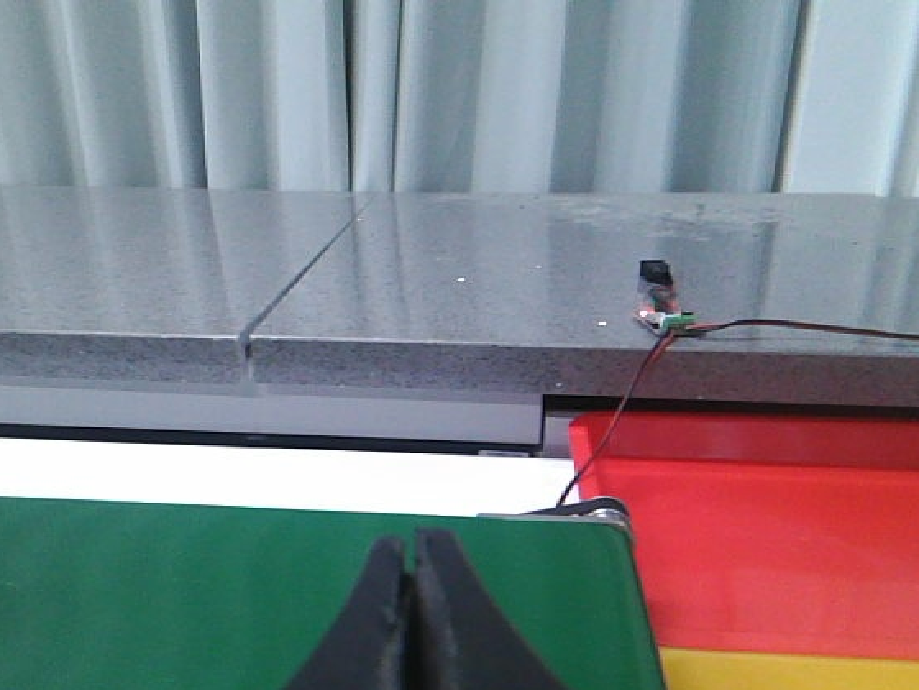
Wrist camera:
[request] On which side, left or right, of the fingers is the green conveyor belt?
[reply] Left
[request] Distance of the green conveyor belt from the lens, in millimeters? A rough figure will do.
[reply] 350 mm
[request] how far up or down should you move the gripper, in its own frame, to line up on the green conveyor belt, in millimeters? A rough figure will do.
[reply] 149 mm down
